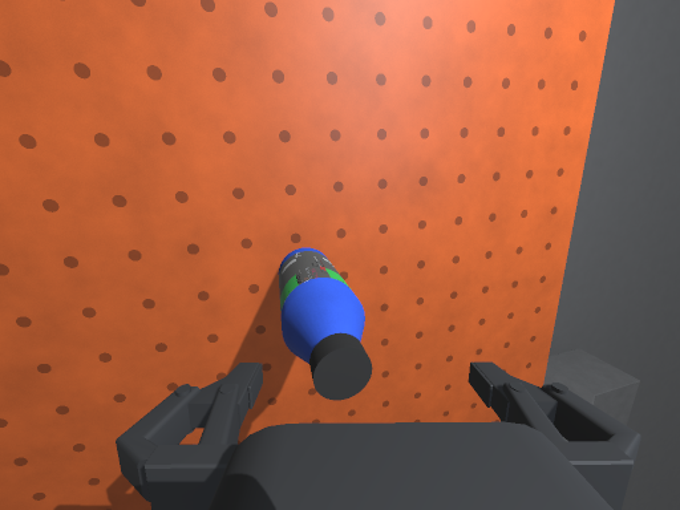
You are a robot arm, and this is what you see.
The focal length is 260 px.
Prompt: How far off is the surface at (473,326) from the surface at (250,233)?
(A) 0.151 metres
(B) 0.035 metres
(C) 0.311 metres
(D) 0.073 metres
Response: C

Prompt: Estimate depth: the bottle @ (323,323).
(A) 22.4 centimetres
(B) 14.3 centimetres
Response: B

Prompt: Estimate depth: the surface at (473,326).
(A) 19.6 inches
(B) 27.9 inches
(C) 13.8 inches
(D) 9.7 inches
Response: C

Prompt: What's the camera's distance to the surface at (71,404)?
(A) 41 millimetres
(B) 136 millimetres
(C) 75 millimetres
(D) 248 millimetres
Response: D

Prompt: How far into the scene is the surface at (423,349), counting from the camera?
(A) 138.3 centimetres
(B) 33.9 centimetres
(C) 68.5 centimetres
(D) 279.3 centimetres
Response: B

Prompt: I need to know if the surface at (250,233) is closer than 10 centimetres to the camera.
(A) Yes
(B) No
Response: B

